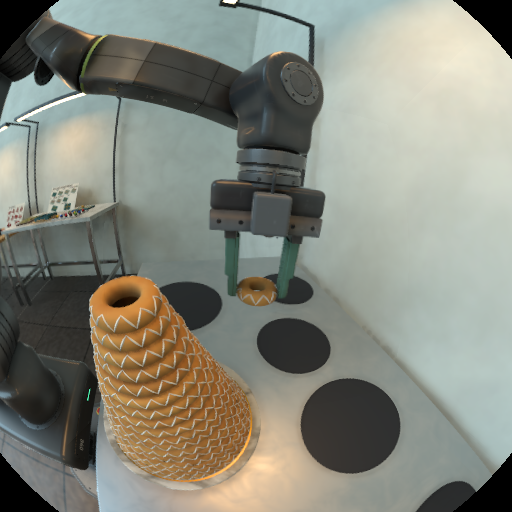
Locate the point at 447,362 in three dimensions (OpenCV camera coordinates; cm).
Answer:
(46.3, 25.7, 25.2)

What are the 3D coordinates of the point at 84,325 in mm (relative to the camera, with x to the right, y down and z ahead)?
(-1492, 605, 1149)

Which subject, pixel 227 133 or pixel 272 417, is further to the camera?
pixel 227 133

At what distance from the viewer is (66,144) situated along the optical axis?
114.3cm

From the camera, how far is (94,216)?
1.128 m

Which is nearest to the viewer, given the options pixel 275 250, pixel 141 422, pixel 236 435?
pixel 141 422

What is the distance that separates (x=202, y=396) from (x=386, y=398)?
0.394m

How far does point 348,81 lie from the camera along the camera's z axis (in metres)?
0.463

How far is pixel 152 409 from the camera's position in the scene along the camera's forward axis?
109mm

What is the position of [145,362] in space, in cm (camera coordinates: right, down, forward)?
(-7.8, 7.5, 10.8)

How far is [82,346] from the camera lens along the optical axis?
37.86 inches

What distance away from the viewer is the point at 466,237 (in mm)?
240

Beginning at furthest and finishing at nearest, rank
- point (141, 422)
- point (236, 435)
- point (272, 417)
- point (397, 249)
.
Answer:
point (397, 249)
point (272, 417)
point (236, 435)
point (141, 422)

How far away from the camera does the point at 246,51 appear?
1332 mm

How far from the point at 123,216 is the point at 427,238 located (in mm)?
2366

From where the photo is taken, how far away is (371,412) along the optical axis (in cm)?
24.8

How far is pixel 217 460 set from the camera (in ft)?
0.453

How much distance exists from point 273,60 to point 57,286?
9.340 ft

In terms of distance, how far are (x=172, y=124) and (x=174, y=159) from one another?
15.24 inches

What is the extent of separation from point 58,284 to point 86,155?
1577mm

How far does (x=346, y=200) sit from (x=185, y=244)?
1.878 m

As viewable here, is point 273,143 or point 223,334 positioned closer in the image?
point 273,143

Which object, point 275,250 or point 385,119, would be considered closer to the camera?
point 385,119
